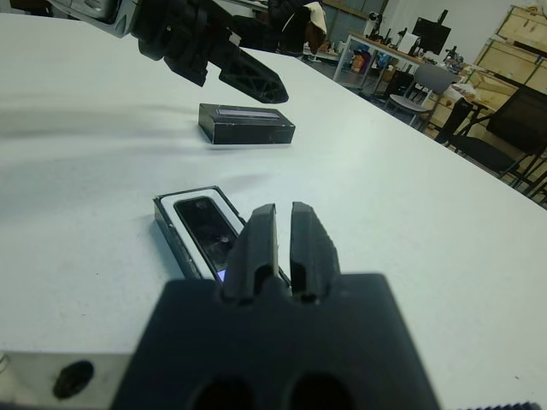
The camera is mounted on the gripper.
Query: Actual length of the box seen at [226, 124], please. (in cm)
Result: 12.2cm
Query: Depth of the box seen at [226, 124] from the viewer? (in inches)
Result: 11.4in
